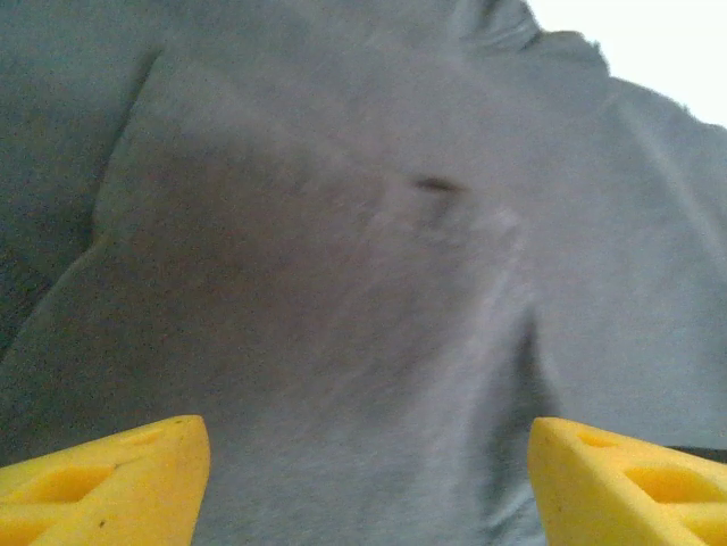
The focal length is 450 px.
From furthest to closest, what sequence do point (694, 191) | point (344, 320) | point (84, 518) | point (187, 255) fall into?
point (694, 191) > point (344, 320) > point (187, 255) > point (84, 518)

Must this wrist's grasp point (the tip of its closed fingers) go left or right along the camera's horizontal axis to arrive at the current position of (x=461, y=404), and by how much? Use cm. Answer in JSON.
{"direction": "right", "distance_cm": 3.9}

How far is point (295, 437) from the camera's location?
14.6 cm

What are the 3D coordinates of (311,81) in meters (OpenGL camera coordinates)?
(-0.020, 0.078, -0.179)

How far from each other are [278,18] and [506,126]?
122 mm

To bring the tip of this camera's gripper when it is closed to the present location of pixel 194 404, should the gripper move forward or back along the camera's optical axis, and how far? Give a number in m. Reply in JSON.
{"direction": "forward", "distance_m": 0.041}

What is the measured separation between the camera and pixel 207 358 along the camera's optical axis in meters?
0.139

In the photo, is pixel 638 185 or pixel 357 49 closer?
pixel 357 49

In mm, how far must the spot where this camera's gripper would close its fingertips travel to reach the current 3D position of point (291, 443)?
60

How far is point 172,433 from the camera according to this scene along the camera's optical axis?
0.081 metres

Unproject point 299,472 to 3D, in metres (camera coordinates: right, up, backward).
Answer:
(-0.020, -0.063, -0.144)

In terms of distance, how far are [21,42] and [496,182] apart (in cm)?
18.9

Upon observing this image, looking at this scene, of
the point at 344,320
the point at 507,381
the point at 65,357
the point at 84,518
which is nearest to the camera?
the point at 84,518

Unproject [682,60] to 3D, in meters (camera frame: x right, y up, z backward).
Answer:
(0.248, 0.166, -0.344)

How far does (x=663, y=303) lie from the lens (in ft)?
0.862

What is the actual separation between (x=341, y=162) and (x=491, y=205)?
0.078 metres

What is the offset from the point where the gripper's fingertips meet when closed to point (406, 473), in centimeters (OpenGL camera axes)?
(1.5, -3.7, -6.7)

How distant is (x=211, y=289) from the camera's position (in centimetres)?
14.4

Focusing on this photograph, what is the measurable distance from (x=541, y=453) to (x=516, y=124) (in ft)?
0.625

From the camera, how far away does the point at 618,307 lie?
0.791ft

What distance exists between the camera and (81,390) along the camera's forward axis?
12.1 cm

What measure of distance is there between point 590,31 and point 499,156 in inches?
5.70

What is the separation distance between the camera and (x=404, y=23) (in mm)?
211

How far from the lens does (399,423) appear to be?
0.539ft

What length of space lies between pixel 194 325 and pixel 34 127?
0.074 metres

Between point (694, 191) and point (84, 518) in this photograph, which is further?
point (694, 191)

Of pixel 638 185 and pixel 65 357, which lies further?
pixel 638 185
